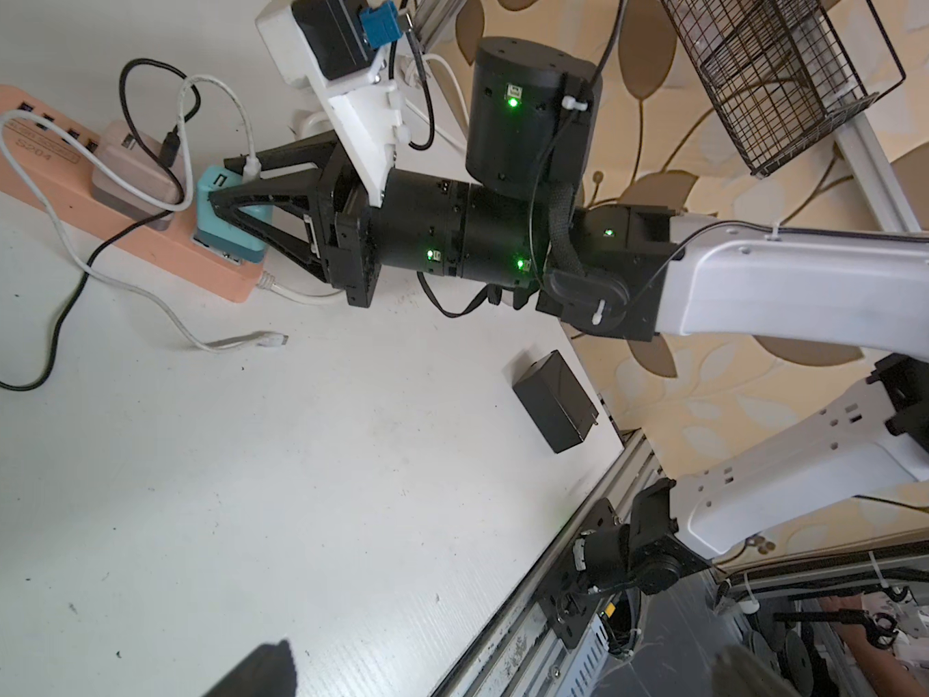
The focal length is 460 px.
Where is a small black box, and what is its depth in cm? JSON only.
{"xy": [551, 395], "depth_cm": 54.9}
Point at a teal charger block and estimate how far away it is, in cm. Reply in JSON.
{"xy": [219, 234], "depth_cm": 31.8}
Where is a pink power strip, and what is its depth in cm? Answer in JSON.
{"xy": [50, 161], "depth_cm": 27.3}
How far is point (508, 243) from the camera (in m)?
0.299
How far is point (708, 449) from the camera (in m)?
0.744
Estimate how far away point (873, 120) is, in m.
0.517
